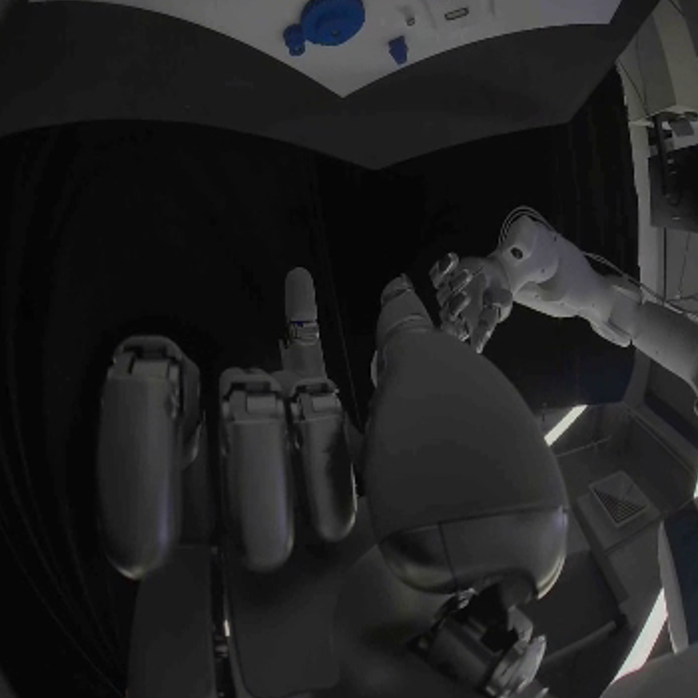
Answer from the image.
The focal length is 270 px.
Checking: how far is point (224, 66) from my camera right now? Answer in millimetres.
The depth is 211 mm.
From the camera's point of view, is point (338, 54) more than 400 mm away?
nope
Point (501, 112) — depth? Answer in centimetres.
The depth is 45 cm.
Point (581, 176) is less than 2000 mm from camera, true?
yep
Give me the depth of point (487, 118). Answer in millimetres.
Maybe 486 mm.
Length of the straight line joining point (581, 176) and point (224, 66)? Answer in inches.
I get 64 in.
